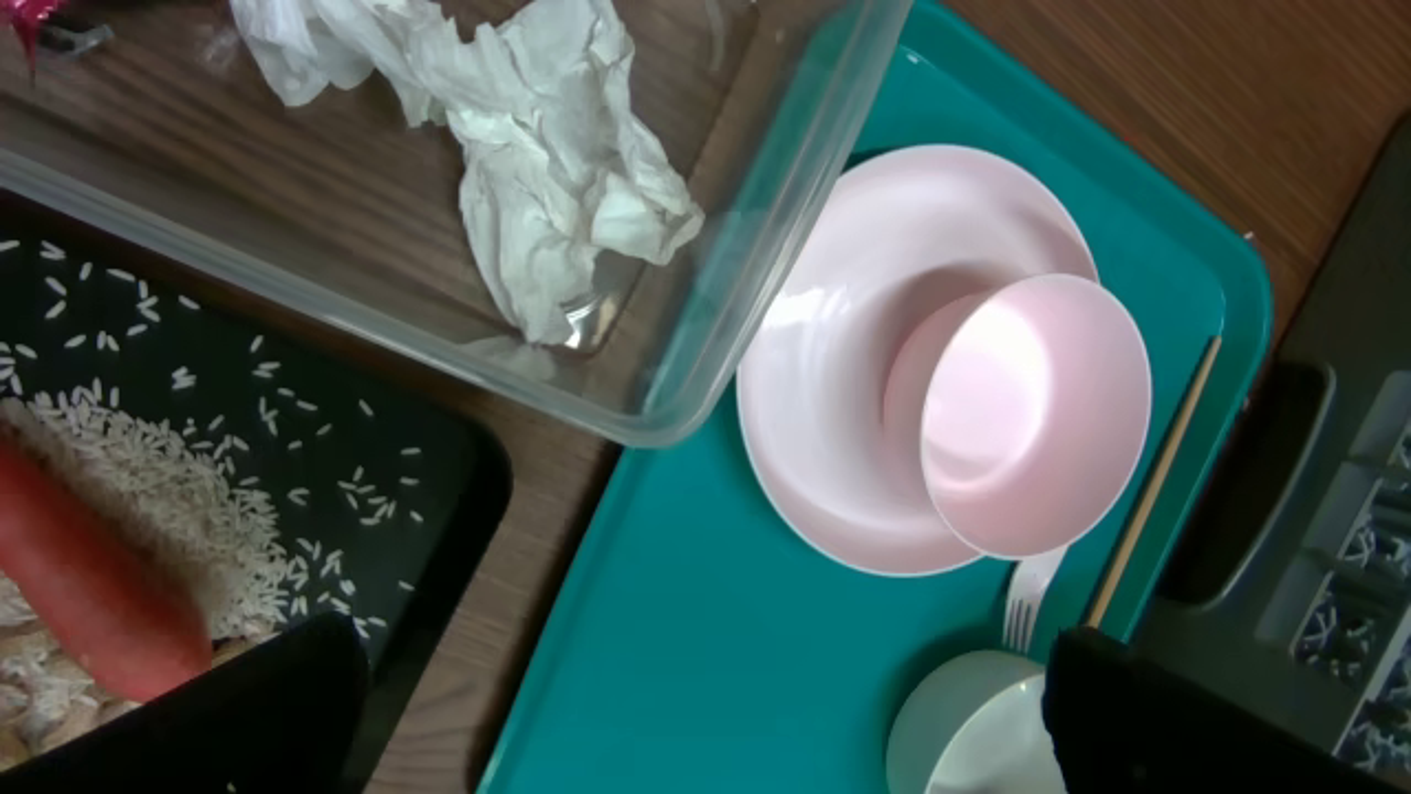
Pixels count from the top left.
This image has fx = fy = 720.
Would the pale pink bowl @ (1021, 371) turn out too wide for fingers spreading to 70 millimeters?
Yes

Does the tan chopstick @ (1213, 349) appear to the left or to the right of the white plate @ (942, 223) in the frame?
Right

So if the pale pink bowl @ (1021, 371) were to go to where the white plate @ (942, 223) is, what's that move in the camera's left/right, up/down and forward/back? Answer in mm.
Left: 46 millimeters / up: 64 millimeters / back: 25 millimeters

